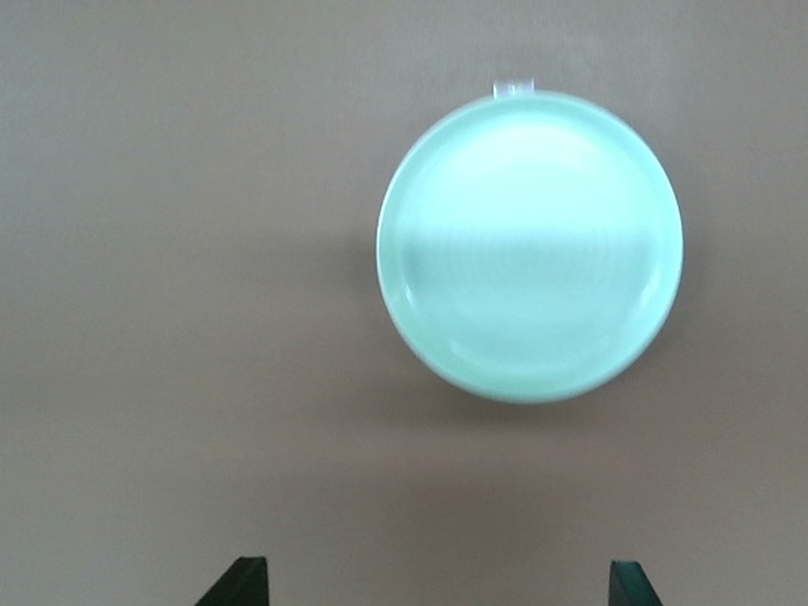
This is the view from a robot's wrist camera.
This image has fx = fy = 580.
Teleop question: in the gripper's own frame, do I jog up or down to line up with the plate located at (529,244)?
Up.
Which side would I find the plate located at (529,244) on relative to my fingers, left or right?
Right.
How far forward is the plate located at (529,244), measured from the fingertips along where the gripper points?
About 20.8 centimetres.
